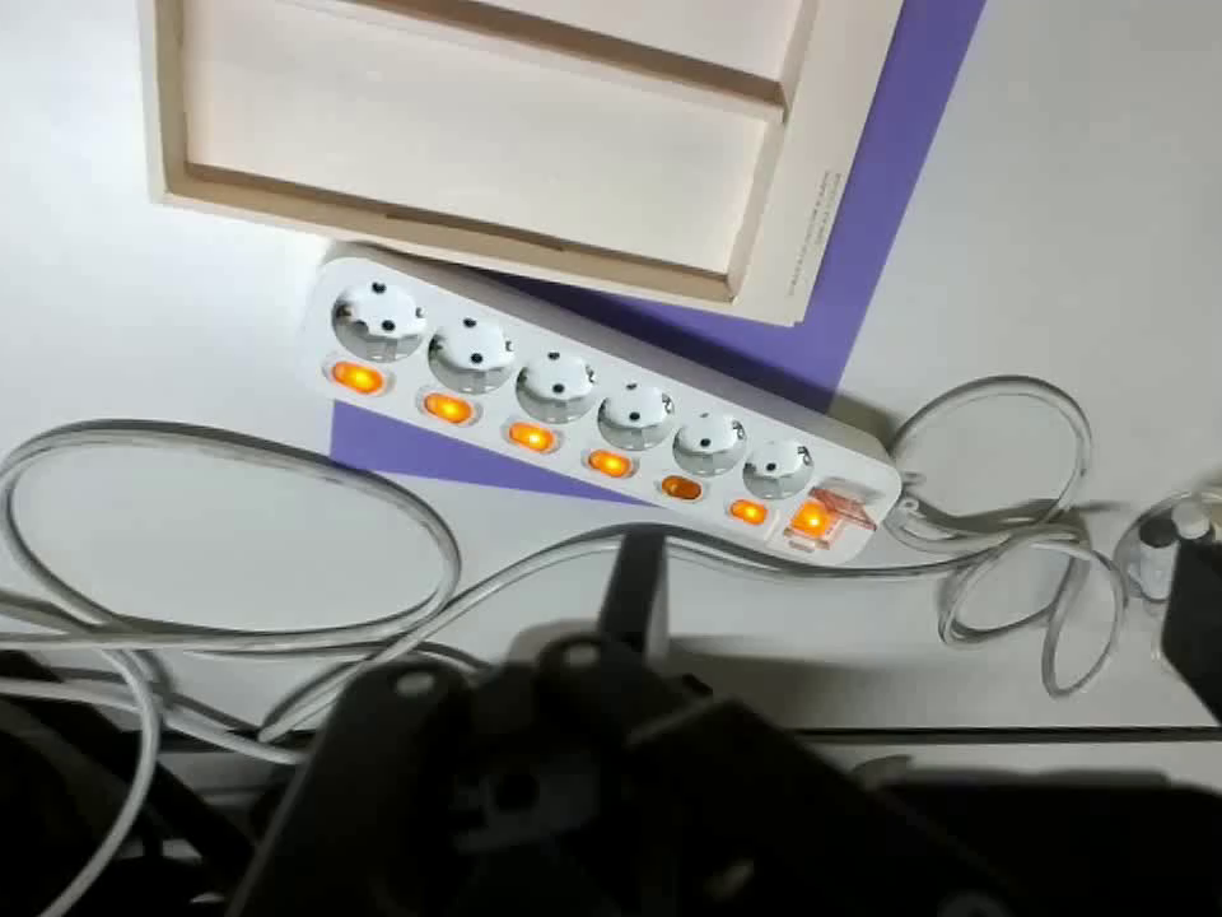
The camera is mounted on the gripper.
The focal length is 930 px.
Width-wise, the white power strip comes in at eight centimetres.
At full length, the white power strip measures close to thirty-two centimetres.
